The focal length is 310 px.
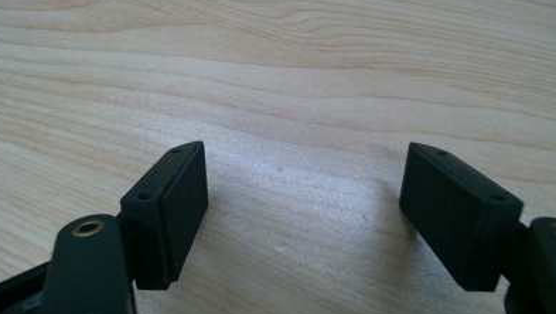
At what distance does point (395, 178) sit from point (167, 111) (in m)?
0.091

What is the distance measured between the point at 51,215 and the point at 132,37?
0.278 feet

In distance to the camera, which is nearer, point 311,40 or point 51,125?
point 51,125

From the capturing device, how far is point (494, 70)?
0.439ft

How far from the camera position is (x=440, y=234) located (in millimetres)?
74

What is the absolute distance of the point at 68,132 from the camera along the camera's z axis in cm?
11.8

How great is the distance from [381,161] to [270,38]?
0.075m

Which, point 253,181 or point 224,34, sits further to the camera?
point 224,34

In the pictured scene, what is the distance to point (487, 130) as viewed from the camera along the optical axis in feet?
0.394

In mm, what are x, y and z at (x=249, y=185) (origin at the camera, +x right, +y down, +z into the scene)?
(-10, 10, 109)

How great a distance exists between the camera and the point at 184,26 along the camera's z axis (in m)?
0.145

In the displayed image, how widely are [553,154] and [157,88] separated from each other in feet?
0.518

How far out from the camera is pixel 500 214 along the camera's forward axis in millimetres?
61

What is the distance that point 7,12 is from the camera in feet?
0.490

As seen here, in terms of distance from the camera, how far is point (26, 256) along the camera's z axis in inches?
3.86

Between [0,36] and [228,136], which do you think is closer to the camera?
[228,136]

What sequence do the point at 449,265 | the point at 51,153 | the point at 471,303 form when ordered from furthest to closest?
the point at 51,153 → the point at 471,303 → the point at 449,265

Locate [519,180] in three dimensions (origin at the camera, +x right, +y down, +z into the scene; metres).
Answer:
(0.088, 0.008, 0.111)

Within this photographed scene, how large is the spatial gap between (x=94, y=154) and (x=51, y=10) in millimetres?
91

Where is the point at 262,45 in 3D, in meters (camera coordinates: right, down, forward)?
(-0.007, -0.051, 0.139)

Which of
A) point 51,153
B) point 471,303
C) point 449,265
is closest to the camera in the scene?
point 449,265

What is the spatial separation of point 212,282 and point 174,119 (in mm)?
63

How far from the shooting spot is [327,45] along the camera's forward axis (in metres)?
0.140
